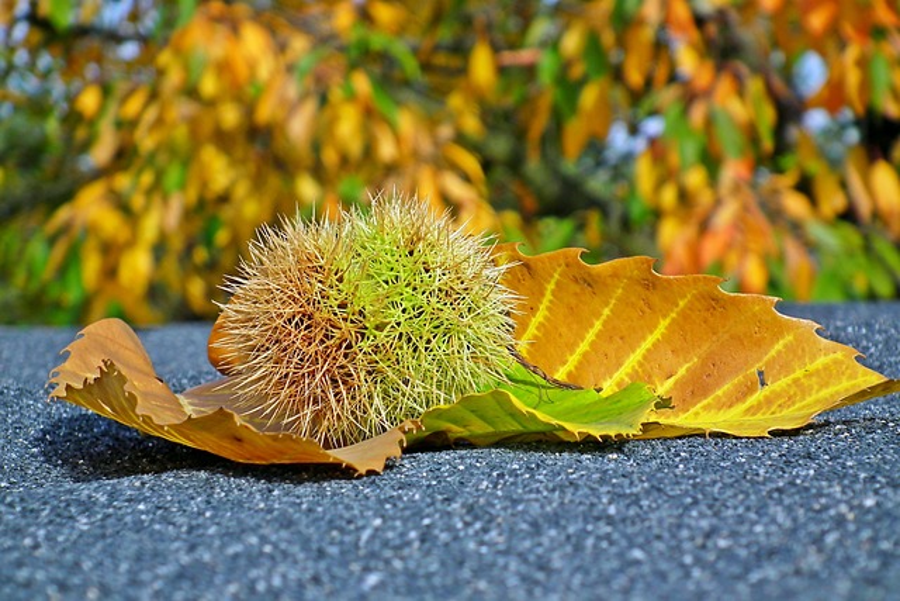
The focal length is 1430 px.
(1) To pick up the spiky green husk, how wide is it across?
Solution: 6.0 cm.
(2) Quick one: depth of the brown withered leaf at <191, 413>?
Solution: 31.5 cm.
